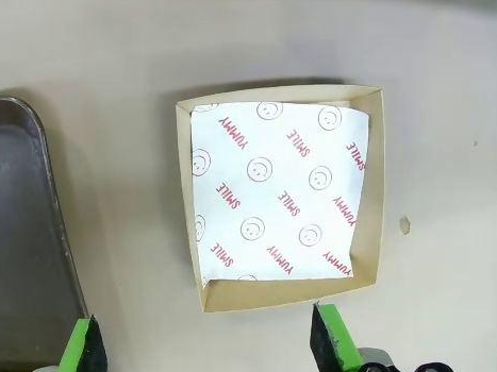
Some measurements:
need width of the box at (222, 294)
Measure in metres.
0.137 m
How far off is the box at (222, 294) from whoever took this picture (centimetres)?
27.1 cm
